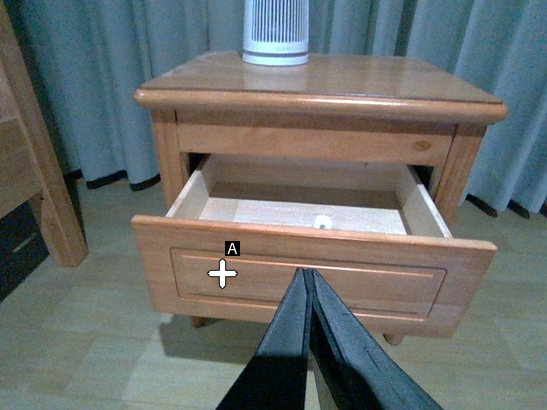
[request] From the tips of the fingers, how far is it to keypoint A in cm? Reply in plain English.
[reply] The gap between the jaw tips and keypoint A is about 29.3 cm.
